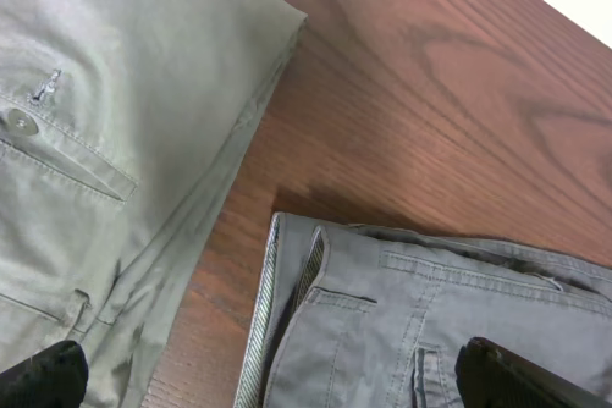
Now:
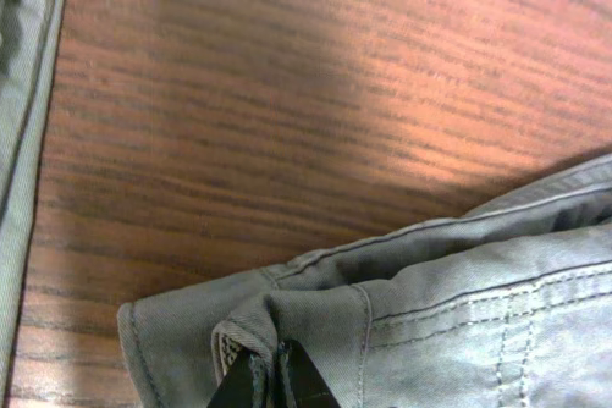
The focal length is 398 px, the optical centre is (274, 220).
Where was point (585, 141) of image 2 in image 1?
[481, 221]
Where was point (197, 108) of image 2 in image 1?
[309, 154]
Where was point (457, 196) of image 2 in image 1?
[411, 226]
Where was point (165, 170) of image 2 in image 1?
[290, 175]
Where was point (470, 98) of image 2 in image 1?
[428, 184]
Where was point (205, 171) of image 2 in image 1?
[305, 180]
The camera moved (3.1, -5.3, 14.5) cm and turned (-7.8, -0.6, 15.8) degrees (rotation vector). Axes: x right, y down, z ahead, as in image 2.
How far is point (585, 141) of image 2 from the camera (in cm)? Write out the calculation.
Match in image 1: (481, 221)
Lens distortion: small
Without the rotation = (481, 221) rotated by (7.8, 0.6, -15.8) degrees = (475, 108)
Disparity in x = 475 - 585 = -110 px
Pixels from centre = 475 - 274 = 201 px
Depth = (focal length * move right - pixels from centre * move ahead) / disparity = (398 * 3.1 - 201 * 14.5) / (-110) = (1233.8 - 2914.5) / (-110) = -1680.7 / (-110) = 15.3 cm
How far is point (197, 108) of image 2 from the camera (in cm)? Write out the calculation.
Match in image 1: (309, 154)
Lens distortion: small
Without the rotation = (309, 154) rotated by (7.8, 0.6, -15.8) degrees = (287, 89)
Disparity in x = 287 - 197 = 90 px
Pixels from centre = 287 - 274 = 13 px
Depth = (focal length * move right - pixels from centre * move ahead) / disparity = (398 * 3.1 - 13 * 14.5) / 90 = (1233.8 - 188.5) / 90 = 1045.3 / 90 = 11.6 cm
